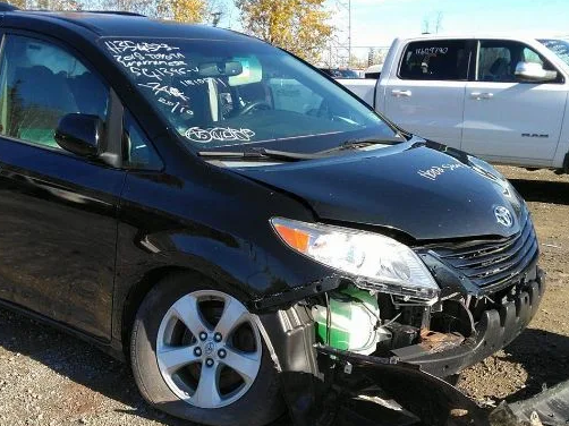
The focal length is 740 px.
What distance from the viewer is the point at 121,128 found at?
3.46 meters

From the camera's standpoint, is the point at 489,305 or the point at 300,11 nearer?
the point at 489,305

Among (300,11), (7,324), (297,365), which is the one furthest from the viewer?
(300,11)

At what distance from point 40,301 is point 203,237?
48.8 inches

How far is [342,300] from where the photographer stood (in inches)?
118

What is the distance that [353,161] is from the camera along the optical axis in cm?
352

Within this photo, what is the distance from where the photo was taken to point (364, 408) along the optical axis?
10.5ft

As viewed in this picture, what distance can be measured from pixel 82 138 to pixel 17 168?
60 cm

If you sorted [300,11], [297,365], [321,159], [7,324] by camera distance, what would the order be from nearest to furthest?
1. [297,365]
2. [321,159]
3. [7,324]
4. [300,11]

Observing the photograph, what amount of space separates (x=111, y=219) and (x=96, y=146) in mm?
343

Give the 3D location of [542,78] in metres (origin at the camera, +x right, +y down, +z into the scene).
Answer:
(2.95, -1.53, 8.80)

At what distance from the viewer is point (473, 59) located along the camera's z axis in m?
9.38

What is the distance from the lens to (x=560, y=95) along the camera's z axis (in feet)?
28.6

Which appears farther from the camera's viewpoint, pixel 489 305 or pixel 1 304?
pixel 1 304

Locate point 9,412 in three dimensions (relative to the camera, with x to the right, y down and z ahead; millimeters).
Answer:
(-1320, 959, 3446)

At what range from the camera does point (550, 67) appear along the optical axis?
8.90 metres

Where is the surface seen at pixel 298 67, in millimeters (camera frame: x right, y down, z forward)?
(86, -917, 4768)

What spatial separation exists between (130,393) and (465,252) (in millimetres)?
1784

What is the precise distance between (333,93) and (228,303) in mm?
1965

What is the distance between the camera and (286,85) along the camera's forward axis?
14.3ft

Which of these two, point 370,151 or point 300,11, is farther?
point 300,11

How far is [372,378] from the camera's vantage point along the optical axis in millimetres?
2858

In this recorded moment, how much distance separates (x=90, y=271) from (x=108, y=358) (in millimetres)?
772
